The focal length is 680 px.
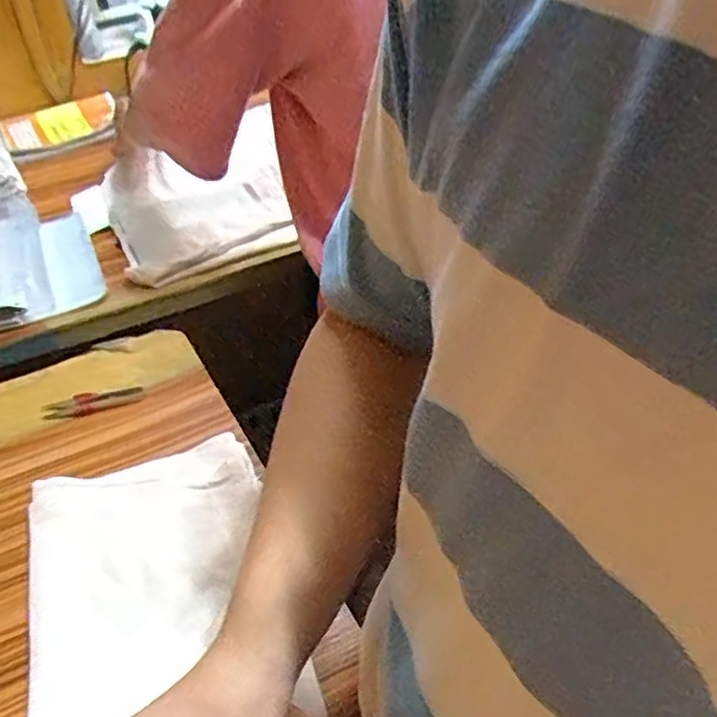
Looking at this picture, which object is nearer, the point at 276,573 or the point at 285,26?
the point at 276,573

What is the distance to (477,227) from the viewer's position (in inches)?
9.25

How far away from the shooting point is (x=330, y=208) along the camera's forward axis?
0.72 metres

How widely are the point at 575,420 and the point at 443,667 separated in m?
0.15

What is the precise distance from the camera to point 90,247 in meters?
0.96

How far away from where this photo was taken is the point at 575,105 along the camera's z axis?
0.655 feet

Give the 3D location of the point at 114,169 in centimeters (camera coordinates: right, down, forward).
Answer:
(-37.2, -27.6, 107.9)

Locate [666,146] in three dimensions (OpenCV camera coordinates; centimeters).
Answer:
(7.4, -4.9, 17.9)

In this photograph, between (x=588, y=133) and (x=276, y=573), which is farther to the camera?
(x=276, y=573)

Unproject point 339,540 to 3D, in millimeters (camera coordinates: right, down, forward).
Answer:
(-10, 102, 362)

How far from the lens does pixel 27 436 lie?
0.65 m

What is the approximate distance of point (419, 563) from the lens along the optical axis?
1.038 ft

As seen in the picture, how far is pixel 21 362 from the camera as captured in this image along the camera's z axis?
79.0 centimetres

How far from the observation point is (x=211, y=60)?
67.6 centimetres

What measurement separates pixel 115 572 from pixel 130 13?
44.82 inches

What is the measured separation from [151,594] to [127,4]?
1.17 m

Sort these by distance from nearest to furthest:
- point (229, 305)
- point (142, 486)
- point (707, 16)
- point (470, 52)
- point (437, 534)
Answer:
point (707, 16), point (470, 52), point (437, 534), point (142, 486), point (229, 305)

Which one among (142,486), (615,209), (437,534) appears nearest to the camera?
(615,209)

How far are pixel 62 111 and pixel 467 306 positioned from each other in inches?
46.99

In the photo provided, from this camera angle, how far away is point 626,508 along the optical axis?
0.20 meters

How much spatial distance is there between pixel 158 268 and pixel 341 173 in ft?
0.98

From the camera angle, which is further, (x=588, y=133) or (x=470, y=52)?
(x=470, y=52)

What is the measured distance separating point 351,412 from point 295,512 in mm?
71
